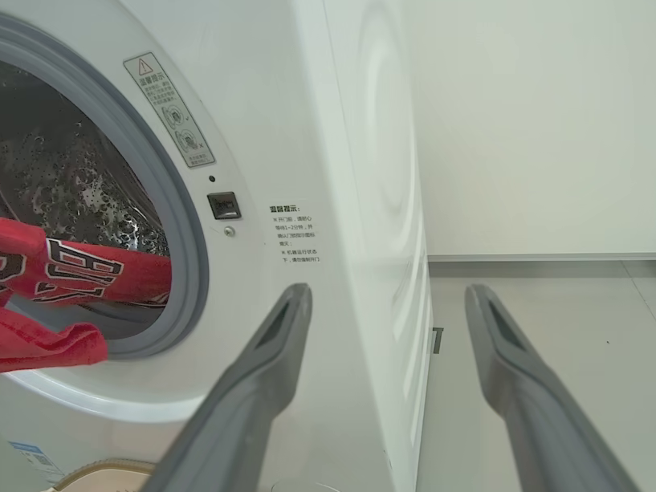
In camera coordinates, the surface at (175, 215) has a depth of 33.6 cm.
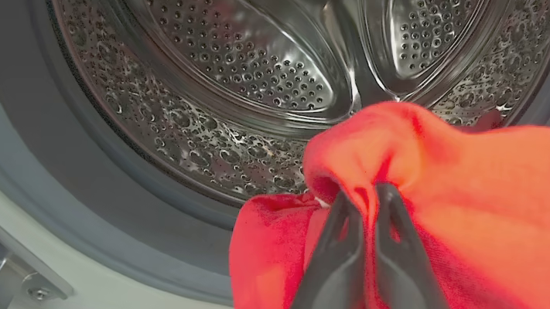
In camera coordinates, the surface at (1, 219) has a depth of 22.1 cm.
